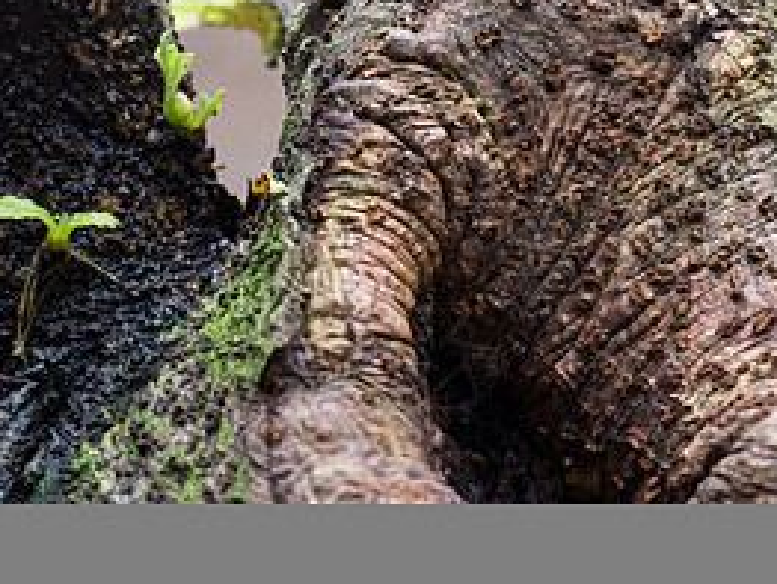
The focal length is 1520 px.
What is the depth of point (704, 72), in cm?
29.1
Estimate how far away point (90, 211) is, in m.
0.279
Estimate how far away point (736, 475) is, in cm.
24.1
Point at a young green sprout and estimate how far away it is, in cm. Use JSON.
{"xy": [45, 247], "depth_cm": 26.8}
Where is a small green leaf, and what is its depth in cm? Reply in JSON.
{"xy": [51, 223], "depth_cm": 26.1}
